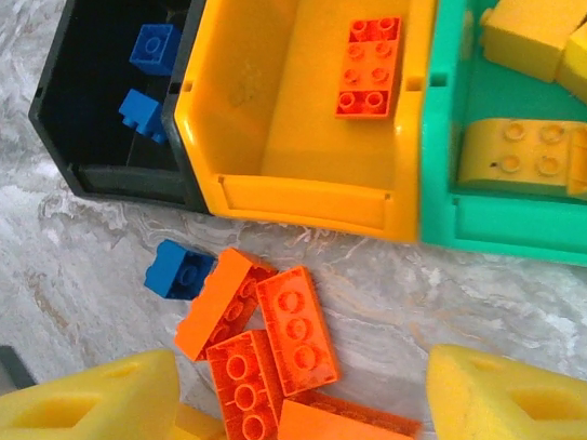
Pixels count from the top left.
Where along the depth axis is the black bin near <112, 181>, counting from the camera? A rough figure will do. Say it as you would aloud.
twenty-eight centimetres

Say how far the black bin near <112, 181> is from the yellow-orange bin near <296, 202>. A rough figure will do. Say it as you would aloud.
fourteen centimetres

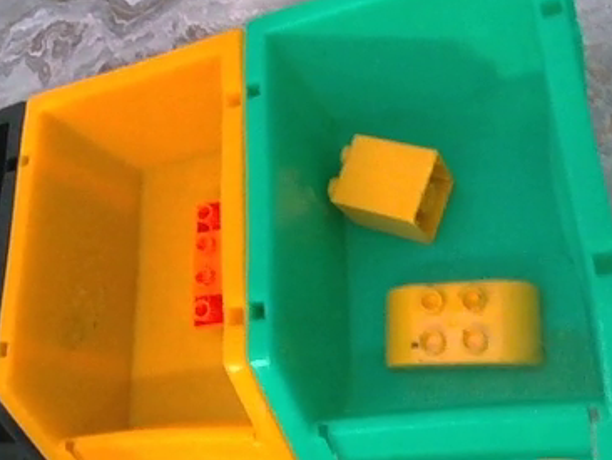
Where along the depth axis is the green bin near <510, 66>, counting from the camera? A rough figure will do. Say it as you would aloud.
twenty-eight centimetres

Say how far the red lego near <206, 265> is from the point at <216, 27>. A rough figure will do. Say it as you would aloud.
sixteen centimetres

